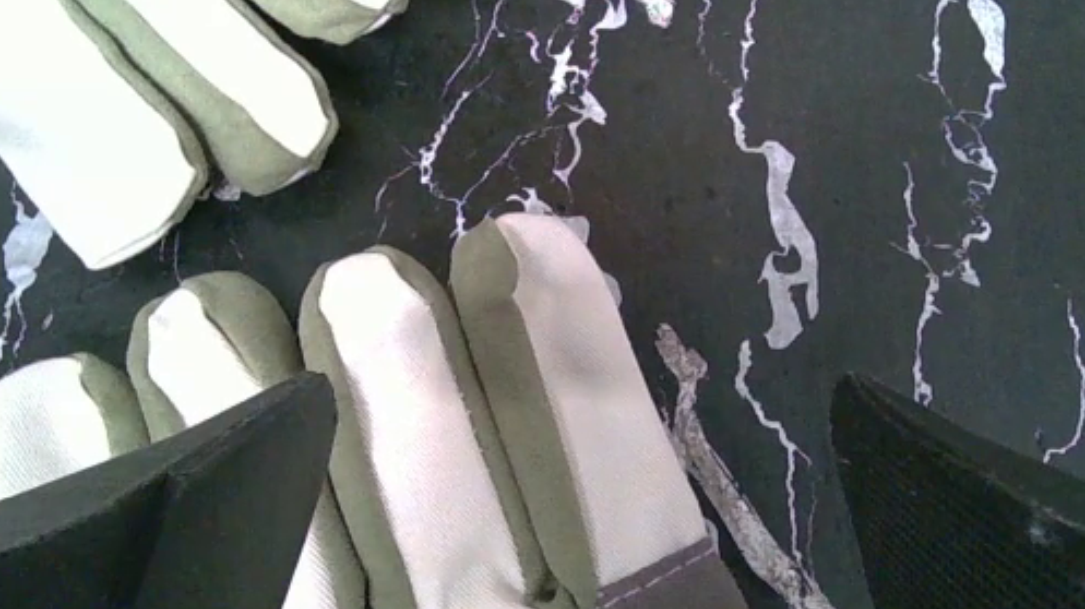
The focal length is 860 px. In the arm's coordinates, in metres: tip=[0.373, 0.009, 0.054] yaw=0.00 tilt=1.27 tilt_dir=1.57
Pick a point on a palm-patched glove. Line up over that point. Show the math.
Palm-patched glove: pixel (487, 466)
Going straight down, the gripper lands at: (586, 428)
Offset right in the image ≈ -0.020 m
Offset up in the image ≈ -0.007 m
Image right, in the arm's axes = (cos(yaw), sin(yaw)) = (cos(0.00), sin(0.00)) = (1.000, 0.000)
Image up, in the arm's axes = (-sin(yaw), cos(yaw)) = (0.000, 1.000)
Move = offset right × image right + offset up × image up = -0.020 × (1.000, 0.000) + (-0.007) × (0.000, 1.000) = (-0.020, -0.007) m
Target = tip + move = (0.373, 0.009) + (-0.020, -0.007) = (0.353, 0.002) m
Distance to move = √((-0.020)² + (-0.007)²) = 0.021 m
Lined up already (within 0.02 m)? 0.021 ≥ 0.02, so no
